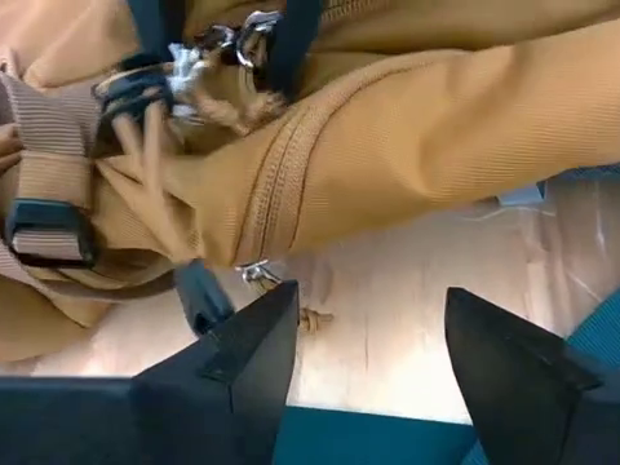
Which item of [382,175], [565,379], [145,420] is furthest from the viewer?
[382,175]

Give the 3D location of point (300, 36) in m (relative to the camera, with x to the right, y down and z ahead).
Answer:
(-0.003, -0.056, 0.121)

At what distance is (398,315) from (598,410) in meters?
0.124

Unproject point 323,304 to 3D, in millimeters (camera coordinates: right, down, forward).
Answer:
(6, 31, 179)

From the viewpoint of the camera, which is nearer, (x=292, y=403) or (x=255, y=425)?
(x=255, y=425)

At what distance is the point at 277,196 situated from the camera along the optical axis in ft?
0.372

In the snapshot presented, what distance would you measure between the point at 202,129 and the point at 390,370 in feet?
0.369

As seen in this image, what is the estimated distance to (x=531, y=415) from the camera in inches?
2.56

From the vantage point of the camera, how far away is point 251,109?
0.120m

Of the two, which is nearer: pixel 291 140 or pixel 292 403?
pixel 291 140

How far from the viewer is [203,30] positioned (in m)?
0.124

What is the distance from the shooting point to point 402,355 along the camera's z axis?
0.165m

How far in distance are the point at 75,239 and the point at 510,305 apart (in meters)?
0.158

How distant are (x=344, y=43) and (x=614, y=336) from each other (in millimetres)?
145

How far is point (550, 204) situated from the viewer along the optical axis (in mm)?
188

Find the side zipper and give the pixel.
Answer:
[270, 194]

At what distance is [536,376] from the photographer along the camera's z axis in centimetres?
6.3

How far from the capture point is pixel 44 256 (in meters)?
0.118
